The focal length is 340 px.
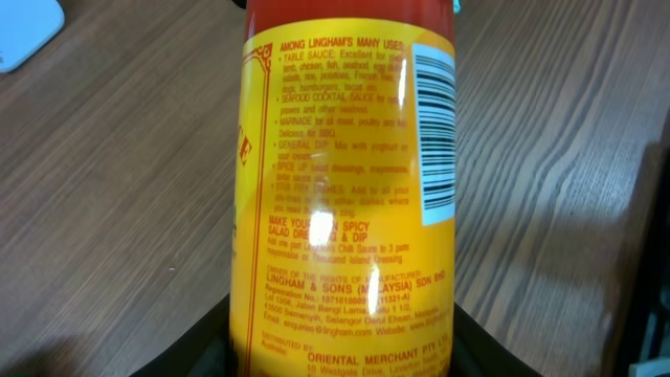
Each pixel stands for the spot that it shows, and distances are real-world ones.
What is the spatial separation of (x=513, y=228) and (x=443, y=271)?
0.914 ft

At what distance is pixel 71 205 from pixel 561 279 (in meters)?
0.42

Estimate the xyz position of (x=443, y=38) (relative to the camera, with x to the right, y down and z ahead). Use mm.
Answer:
(20, -28, 63)

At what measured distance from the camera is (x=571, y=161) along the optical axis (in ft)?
1.09

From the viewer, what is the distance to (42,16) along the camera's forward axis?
1.017ft

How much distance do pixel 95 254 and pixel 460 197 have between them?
1.015 feet

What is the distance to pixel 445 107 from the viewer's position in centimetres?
6.3

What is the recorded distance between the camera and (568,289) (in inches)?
11.45

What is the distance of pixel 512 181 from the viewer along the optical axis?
0.32 meters

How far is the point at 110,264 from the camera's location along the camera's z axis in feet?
0.86

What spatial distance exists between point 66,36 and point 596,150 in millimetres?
540

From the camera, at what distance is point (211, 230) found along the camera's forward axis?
0.916 ft

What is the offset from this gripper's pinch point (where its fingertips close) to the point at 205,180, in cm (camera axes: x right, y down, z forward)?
(-11.1, -4.1, 19.8)

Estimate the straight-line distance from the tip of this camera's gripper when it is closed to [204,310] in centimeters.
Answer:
20.1

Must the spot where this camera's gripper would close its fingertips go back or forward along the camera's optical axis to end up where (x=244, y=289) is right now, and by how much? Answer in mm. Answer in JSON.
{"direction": "back", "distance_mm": 32}

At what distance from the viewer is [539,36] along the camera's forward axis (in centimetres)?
38.5

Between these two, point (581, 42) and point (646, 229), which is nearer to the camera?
point (646, 229)

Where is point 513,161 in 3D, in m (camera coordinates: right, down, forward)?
(0.172, -0.027, 0.327)

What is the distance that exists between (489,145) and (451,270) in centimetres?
29.8

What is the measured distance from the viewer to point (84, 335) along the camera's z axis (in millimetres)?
246

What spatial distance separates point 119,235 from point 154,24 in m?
0.22

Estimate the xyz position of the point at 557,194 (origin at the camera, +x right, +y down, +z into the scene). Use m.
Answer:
(0.211, 0.005, 0.320)

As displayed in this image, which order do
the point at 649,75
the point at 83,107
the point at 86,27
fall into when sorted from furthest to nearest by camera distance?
the point at 649,75 → the point at 86,27 → the point at 83,107

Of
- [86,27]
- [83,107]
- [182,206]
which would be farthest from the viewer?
[86,27]

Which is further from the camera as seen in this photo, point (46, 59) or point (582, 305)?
point (46, 59)

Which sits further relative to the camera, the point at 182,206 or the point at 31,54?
the point at 31,54

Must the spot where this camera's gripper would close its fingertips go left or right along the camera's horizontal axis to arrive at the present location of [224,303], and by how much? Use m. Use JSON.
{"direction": "left", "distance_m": 0.026}
